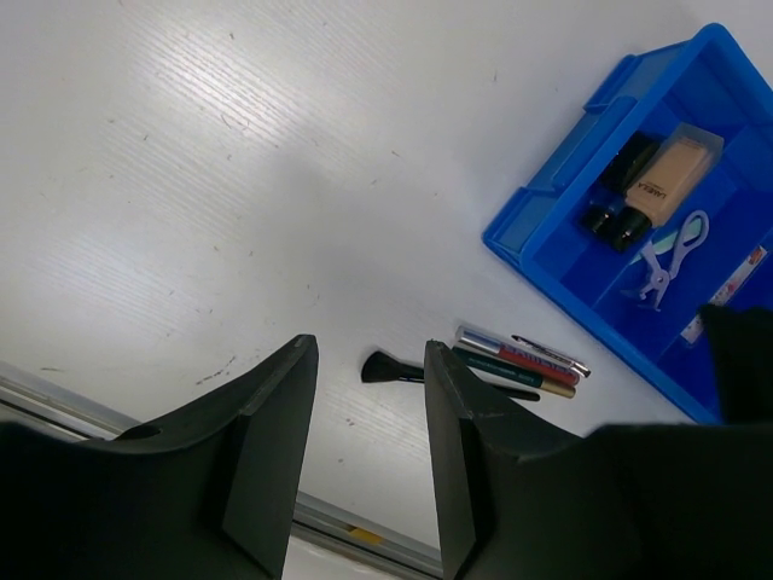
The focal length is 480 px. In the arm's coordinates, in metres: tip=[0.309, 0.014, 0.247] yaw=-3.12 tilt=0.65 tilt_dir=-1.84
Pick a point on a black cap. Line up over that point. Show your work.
Black cap: at (632, 224)
Spot straight below the gripper: (318, 239)
Error right in the image ≈ 0.224 m
Error up in the image ≈ 0.015 m
Image right, in the arm's axes = (cos(yaw), sin(yaw)) = (cos(-3.12), sin(-3.12)) = (-1.000, -0.022)
Image up, in the arm's axes = (-sin(yaw), cos(yaw)) = (0.022, -1.000)
Move = error right × image right + error up × image up = 0.224 × (-1.000, -0.022) + 0.015 × (0.022, -1.000) = (-0.224, -0.020) m
New position = tip + move = (0.309, 0.014) + (-0.224, -0.020) = (0.085, -0.006) m
Length of the move = √((-0.224)² + (-0.020)²) = 0.225 m
Lined up before moving (within 0.02 m)? 0.225 ≥ 0.02, so no
